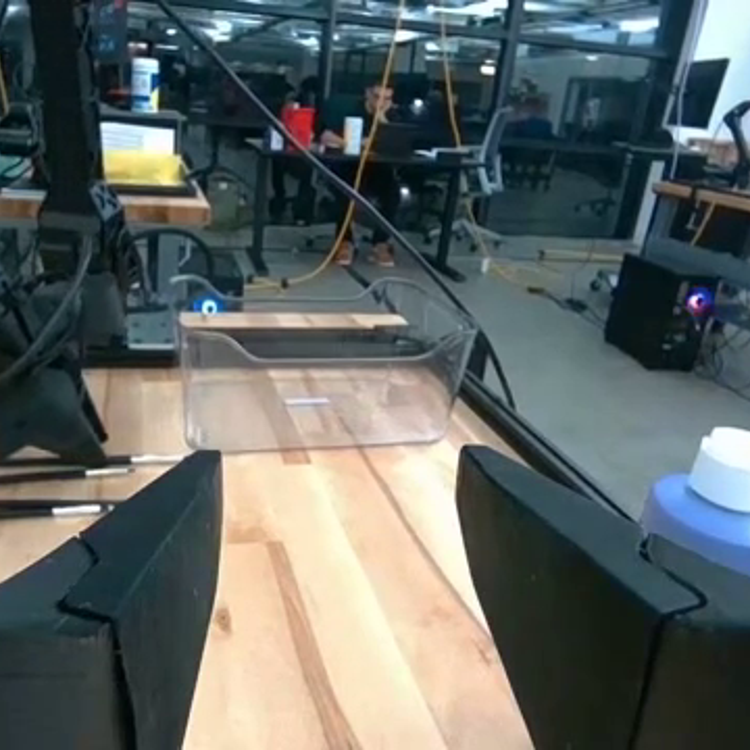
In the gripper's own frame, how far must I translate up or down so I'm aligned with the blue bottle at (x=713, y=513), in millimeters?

The gripper should go 83 millimeters down.

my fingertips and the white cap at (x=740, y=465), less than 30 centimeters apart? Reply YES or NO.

YES

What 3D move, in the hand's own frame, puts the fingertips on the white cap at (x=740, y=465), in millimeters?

The gripper should go 152 millimeters right, 62 millimeters down and 120 millimeters forward.

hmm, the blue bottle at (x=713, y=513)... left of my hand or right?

The blue bottle at (x=713, y=513)? right.

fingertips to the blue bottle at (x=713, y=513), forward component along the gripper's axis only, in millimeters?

About 121 millimeters, forward only.

